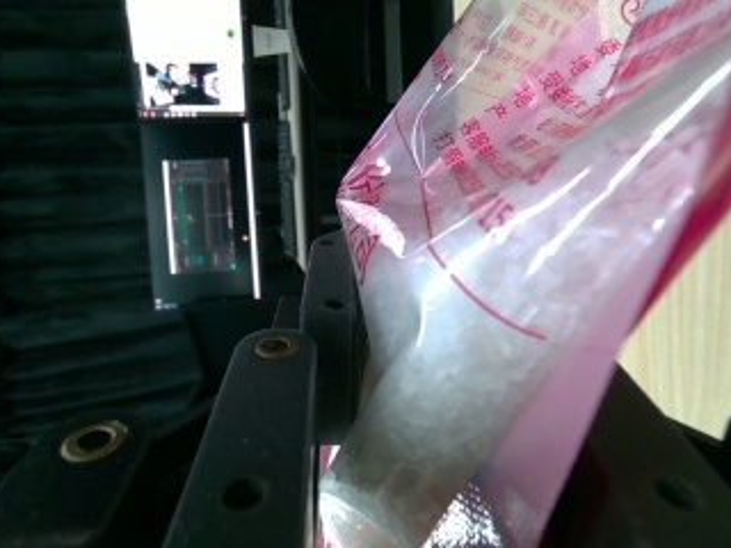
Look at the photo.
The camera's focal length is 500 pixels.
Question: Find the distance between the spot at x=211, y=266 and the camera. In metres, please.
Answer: 1.8

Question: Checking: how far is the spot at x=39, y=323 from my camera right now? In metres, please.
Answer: 2.1

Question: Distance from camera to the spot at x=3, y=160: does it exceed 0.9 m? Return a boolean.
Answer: true

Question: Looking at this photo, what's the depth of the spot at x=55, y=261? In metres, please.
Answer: 2.0

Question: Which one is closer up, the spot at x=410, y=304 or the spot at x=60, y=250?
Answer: spot at x=410, y=304

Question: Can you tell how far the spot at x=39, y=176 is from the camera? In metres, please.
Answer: 2.0

